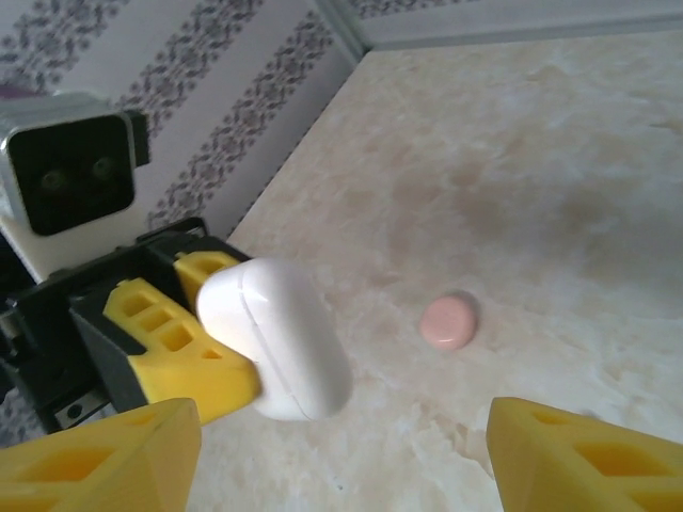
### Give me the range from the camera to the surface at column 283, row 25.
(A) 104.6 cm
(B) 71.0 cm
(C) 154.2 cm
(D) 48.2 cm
B

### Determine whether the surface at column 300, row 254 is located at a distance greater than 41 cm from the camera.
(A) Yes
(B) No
A

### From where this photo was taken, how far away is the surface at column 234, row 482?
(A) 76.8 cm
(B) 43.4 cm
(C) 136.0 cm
B

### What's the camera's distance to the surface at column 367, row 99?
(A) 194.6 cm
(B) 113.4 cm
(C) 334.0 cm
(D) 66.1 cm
D

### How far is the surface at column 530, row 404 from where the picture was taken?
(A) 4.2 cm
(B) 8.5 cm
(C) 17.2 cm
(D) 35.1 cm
B

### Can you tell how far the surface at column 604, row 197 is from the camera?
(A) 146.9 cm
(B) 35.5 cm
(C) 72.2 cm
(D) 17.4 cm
B

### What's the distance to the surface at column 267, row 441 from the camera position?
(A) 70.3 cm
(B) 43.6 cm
B

